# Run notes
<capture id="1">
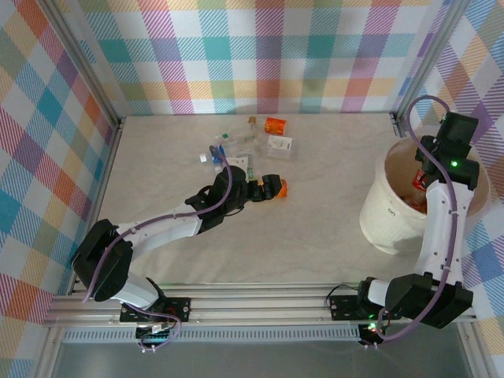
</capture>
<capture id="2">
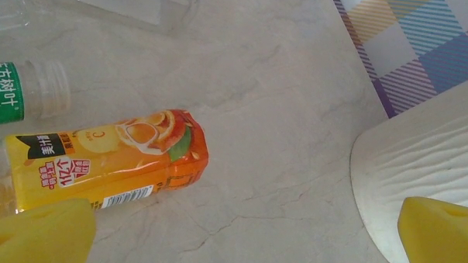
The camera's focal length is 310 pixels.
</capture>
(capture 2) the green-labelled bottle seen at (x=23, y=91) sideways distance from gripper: 0.139 metres left
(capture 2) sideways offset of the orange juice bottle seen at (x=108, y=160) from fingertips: 0.085 metres left
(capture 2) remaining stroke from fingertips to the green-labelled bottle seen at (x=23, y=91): 0.106 metres
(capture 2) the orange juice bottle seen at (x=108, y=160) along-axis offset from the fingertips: 0.086 metres
